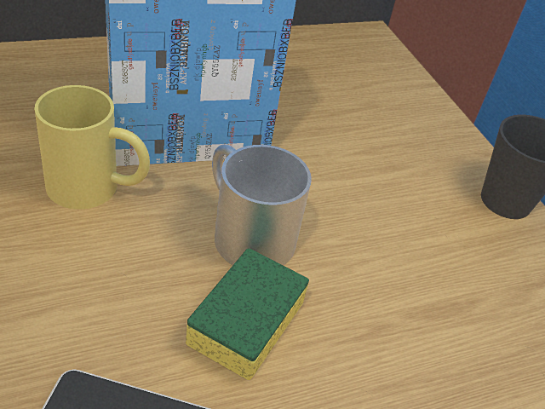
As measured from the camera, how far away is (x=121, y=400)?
48.4 cm

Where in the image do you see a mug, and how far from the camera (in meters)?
[83,150], 0.580 meters

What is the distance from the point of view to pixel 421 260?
2.099 ft

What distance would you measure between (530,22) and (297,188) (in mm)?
686

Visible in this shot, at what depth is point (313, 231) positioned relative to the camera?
25.53 inches

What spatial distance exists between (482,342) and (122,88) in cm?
39.9

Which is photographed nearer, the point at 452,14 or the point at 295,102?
the point at 295,102

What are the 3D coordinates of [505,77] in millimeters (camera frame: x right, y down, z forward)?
(410, -222, 1158)

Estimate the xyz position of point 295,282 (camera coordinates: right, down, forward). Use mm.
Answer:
(20, 66, 555)

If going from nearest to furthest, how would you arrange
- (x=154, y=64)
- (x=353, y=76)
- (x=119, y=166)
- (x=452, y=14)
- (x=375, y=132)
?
(x=154, y=64) → (x=119, y=166) → (x=375, y=132) → (x=353, y=76) → (x=452, y=14)

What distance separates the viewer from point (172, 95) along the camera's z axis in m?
0.632

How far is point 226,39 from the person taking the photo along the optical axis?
60.4 centimetres

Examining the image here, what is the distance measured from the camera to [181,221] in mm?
634

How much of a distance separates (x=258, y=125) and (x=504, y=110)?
0.654 meters

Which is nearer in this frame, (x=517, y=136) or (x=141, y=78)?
(x=141, y=78)

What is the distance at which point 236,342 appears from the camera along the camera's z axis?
50.3 cm

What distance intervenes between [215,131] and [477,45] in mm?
2318

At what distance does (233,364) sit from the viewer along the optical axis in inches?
20.24
